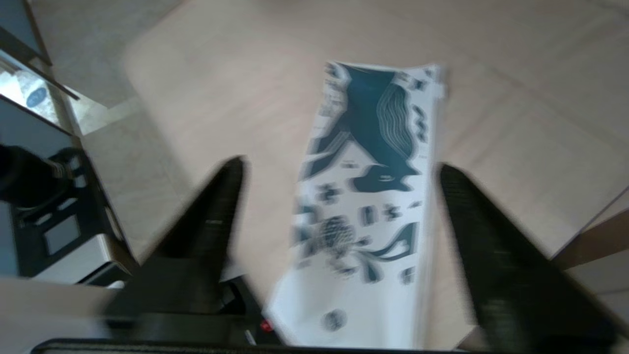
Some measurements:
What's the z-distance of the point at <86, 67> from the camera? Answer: 1.843 metres
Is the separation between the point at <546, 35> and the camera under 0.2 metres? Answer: no
